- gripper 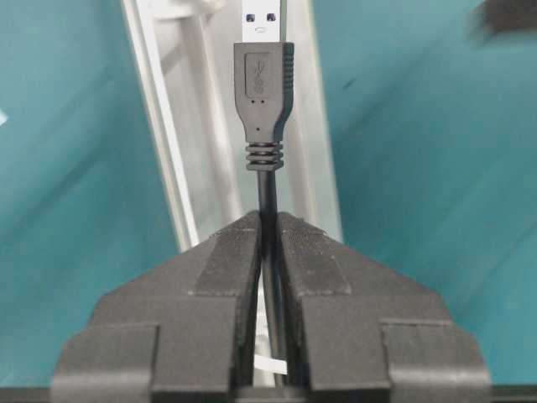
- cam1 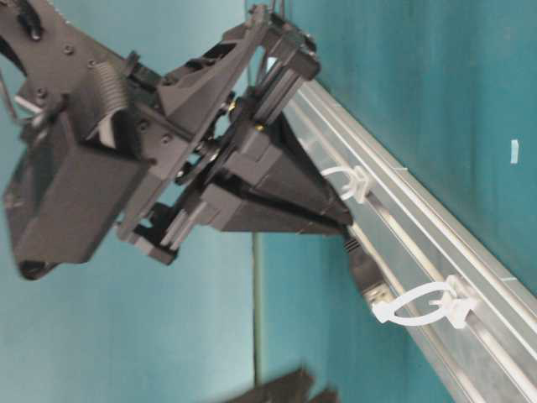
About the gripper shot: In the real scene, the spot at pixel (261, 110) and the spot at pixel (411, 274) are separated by 17 cm, point to point.
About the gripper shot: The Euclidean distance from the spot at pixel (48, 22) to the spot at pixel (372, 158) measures 14 cm.
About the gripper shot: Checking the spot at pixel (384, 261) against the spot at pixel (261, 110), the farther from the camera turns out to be the spot at pixel (384, 261).
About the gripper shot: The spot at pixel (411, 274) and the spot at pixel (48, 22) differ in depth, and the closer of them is the spot at pixel (48, 22).
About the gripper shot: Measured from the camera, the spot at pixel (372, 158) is 24 cm away.
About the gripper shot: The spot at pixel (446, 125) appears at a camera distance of 26 cm.
